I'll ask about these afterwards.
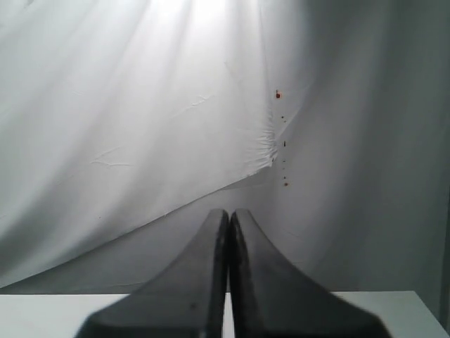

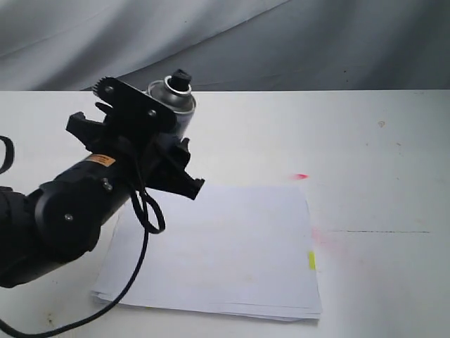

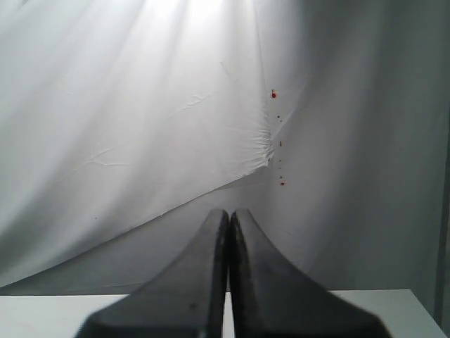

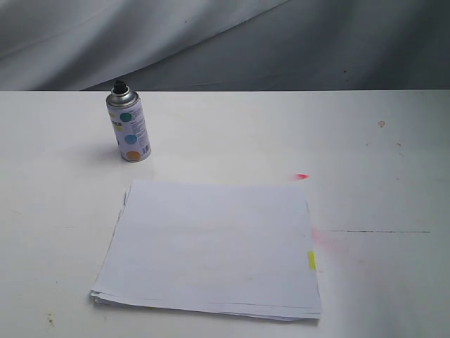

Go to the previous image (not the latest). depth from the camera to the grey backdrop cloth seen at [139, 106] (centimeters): 91.1
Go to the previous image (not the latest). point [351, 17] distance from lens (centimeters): 91.8
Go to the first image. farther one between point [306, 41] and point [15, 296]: point [306, 41]
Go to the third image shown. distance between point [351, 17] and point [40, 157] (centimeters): 89.5
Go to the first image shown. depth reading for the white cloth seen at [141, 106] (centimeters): 91.3
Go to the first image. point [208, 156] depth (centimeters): 94.5
